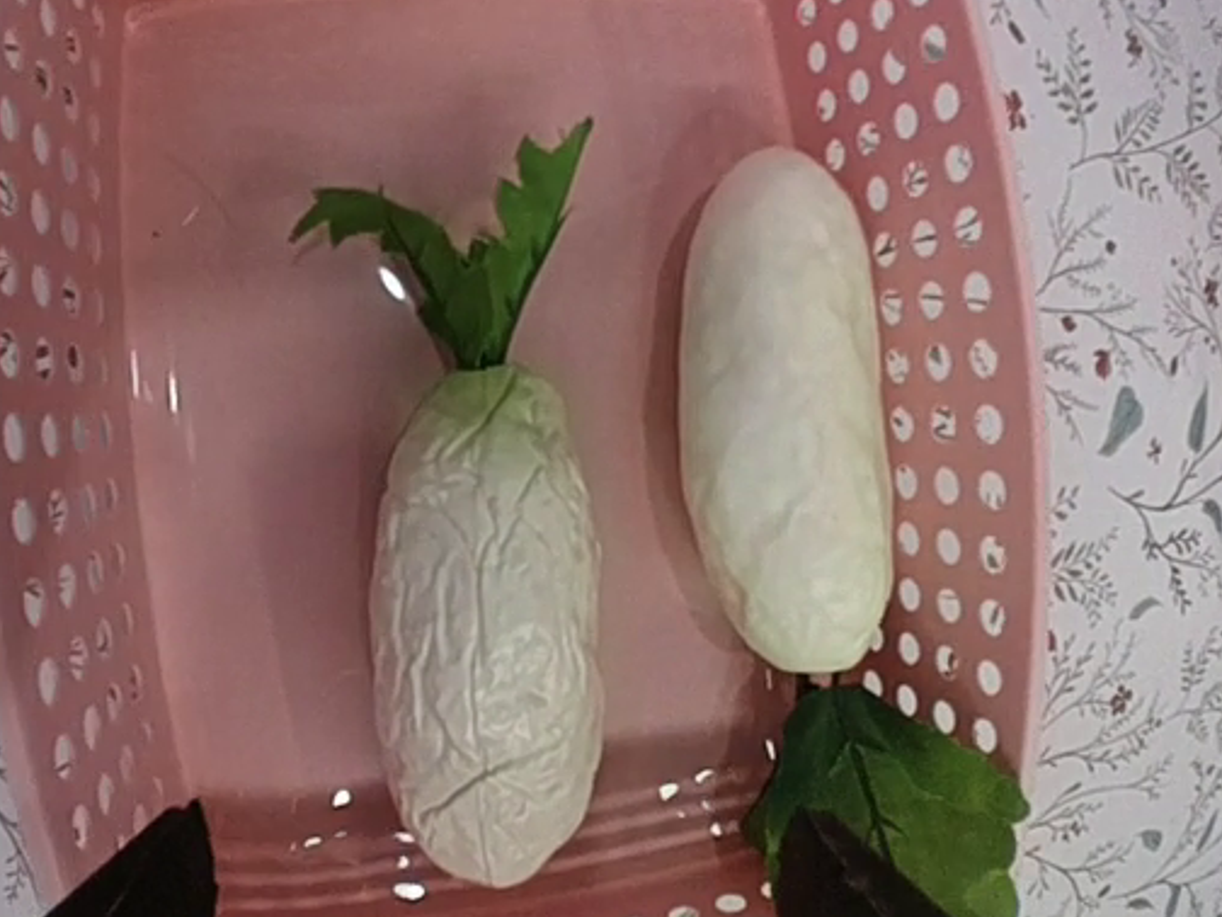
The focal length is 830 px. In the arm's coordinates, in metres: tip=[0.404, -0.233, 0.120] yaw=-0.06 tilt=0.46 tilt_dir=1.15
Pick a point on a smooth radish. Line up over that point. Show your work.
Smooth radish: at (784, 408)
Spot straight below the gripper: (436, 683)
Gap right in the picture ≈ 0.075 m
Gap up in the picture ≈ 0.057 m
Picture right, in the arm's axes = (cos(yaw), sin(yaw)) = (cos(-0.06), sin(-0.06)) = (0.998, -0.060)
Picture up, in the arm's axes = (-sin(yaw), cos(yaw)) = (0.060, 0.998)
Move = gap right · picture right + gap up · picture up = 0.075 · (0.998, -0.060) + 0.057 · (0.060, 0.998) = (0.078, 0.052) m
New position = tip + move = (0.404, -0.233) + (0.078, 0.052) = (0.482, -0.181) m
Distance to move = √(0.078² + 0.052²) = 0.094 m
Lined up to begin with (within 0.02 m)? 0.094 ≥ 0.02, so no
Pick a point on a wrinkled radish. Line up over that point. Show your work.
Wrinkled radish: at (481, 617)
Spot straight below the gripper: (436, 683)
Gap right in the picture ≈ 0.009 m
Gap up in the picture ≈ 0.015 m
Picture right, in the arm's axes = (cos(yaw), sin(yaw)) = (cos(-0.06), sin(-0.06)) = (0.998, -0.060)
Picture up, in the arm's axes = (-sin(yaw), cos(yaw)) = (0.060, 0.998)
Move = gap right · picture right + gap up · picture up = 0.009 · (0.998, -0.060) + 0.015 · (0.060, 0.998) = (0.010, 0.014) m
New position = tip + move = (0.404, -0.233) + (0.010, 0.014) = (0.414, -0.219) m
Distance to move = √(0.010² + 0.014²) = 0.017 m
Lined up to begin with (within 0.02 m)? 0.017 < 0.02, so yes
